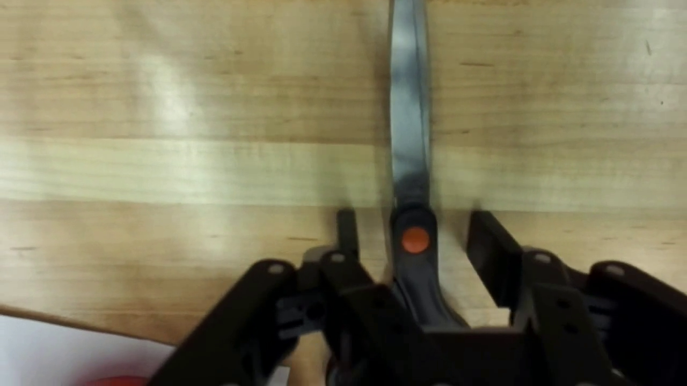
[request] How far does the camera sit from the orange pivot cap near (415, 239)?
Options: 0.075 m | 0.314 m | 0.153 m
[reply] 0.153 m
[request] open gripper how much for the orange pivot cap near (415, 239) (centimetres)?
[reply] 1.1 cm.
